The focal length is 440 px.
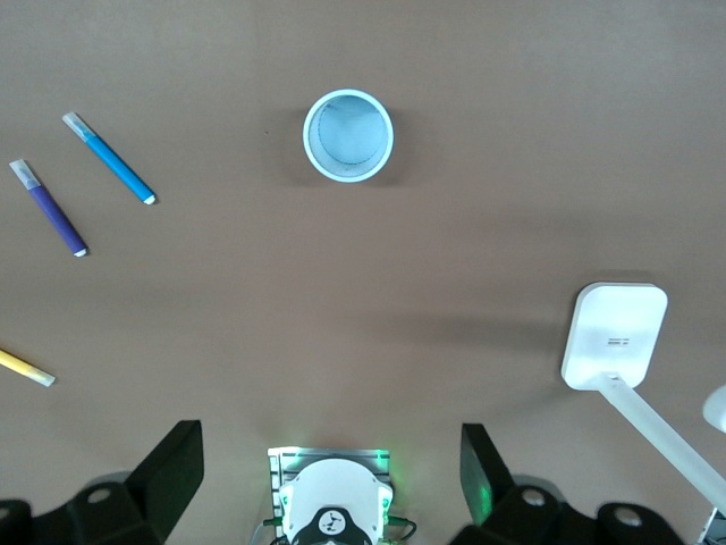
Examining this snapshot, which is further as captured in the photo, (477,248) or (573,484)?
(573,484)

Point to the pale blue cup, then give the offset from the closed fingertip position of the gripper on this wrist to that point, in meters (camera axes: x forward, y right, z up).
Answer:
(346, 134), offset (0.359, -0.012, 0.226)

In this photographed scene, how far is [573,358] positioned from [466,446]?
0.550 metres

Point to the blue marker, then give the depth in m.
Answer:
[111, 158], 0.531 m

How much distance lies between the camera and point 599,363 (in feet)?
2.038

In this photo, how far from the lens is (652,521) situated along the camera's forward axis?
94mm

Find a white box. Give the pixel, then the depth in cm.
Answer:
(614,336), 60.5 cm

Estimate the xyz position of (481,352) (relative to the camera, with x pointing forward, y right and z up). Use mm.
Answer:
(640, 169, -114)

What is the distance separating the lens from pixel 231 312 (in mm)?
618

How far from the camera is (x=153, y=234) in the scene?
576 millimetres

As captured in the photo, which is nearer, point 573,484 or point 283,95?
point 283,95

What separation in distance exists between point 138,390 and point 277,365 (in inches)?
8.73

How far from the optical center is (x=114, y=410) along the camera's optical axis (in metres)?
0.682

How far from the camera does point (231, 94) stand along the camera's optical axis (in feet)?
1.680

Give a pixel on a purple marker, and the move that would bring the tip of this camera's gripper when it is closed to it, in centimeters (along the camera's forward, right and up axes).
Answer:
(48,206), offset (38.9, -39.3, 14.7)

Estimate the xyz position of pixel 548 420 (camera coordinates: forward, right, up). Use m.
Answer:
(0.685, 0.286, -0.229)

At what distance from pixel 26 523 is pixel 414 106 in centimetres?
50.6

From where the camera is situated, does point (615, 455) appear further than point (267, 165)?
Yes

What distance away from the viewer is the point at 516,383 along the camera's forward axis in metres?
0.659

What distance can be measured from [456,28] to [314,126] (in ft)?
0.632

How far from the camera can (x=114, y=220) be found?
0.570m
